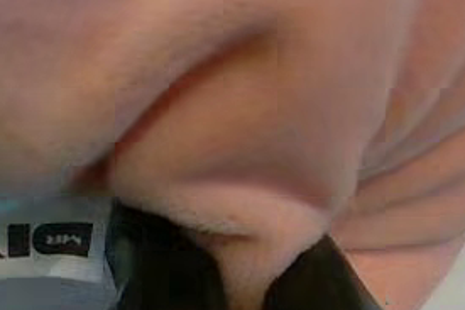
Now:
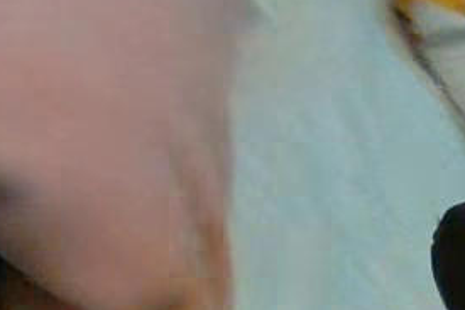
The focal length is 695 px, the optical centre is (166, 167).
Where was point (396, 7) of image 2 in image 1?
out of view
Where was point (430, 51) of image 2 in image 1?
out of view
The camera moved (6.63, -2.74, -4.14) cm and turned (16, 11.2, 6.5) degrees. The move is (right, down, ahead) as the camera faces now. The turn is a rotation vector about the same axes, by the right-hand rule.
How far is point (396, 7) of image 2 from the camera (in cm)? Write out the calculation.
Same point in image 1: out of view, so can't triangulate
Estimated depth: about 61.3 cm
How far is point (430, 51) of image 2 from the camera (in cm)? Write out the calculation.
Same point in image 1: out of view, so can't triangulate
Estimated depth: about 56.1 cm
